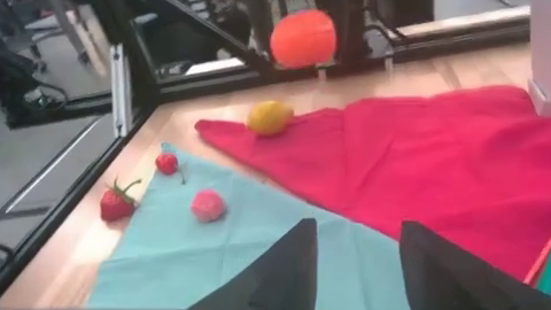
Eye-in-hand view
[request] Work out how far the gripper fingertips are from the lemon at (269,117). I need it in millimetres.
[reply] 374
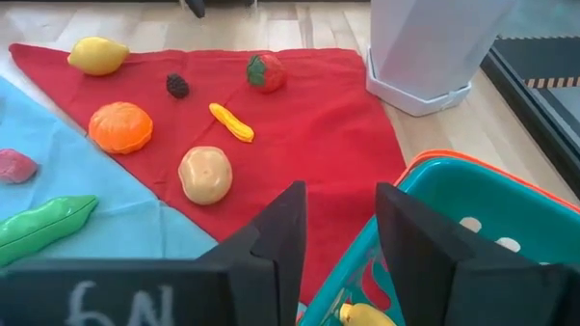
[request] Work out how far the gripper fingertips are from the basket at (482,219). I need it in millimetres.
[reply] 159
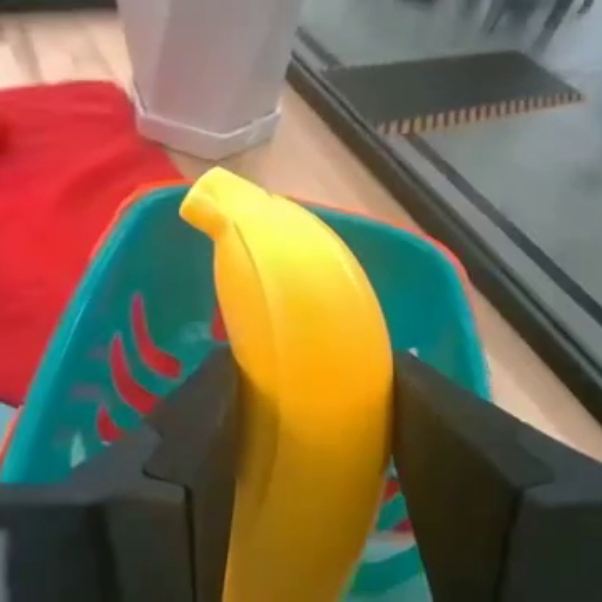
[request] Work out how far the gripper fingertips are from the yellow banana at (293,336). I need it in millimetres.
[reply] 20
